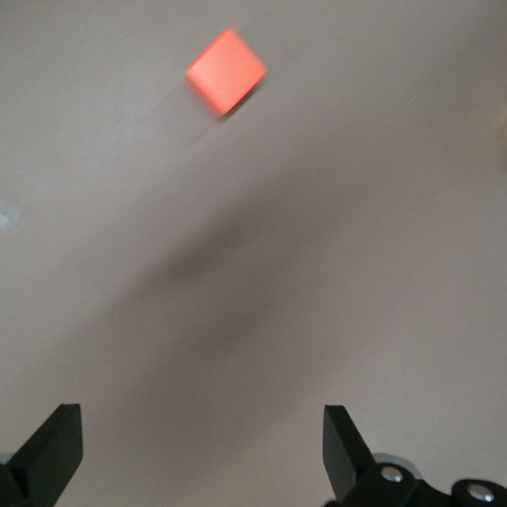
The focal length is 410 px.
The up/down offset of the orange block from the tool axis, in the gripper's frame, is 21 centimetres up.
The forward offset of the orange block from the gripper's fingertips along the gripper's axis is 21 centimetres.
